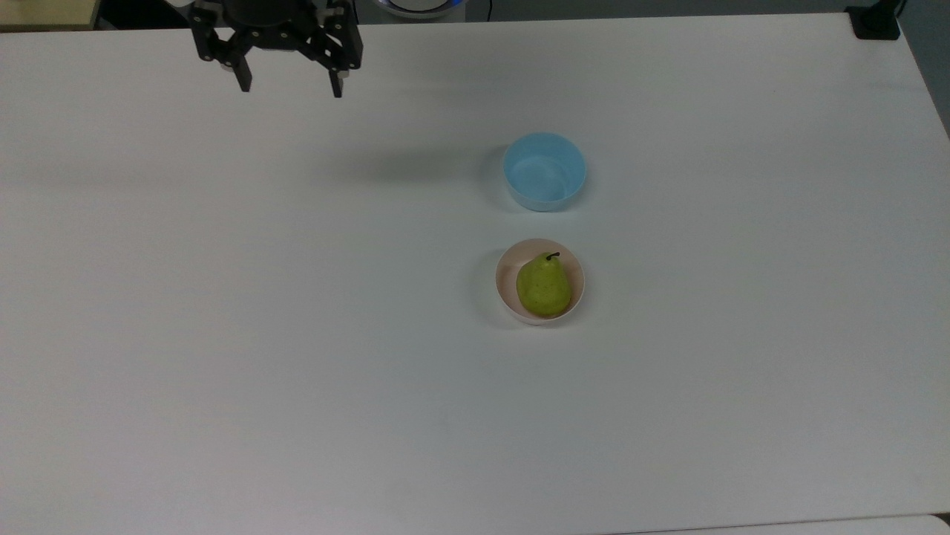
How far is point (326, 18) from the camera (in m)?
0.592
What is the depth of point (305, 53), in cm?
61.2
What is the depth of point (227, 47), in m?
0.634
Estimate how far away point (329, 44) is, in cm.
63.4
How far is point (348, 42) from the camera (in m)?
0.605
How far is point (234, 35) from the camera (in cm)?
62.7
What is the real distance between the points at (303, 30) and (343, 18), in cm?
3.9
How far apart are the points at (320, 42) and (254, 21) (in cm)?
7.7
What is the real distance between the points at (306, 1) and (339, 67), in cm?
7.3
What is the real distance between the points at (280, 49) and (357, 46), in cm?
7.1
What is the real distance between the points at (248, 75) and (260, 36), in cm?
8.5
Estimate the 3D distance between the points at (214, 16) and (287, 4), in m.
0.091
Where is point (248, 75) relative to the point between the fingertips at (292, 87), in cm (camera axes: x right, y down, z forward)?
-4.3, -1.0, -0.9
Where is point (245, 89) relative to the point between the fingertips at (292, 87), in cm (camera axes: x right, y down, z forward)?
-4.6, 0.5, -0.9
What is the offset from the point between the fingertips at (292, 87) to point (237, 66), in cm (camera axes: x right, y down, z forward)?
-4.4, -1.0, -3.7
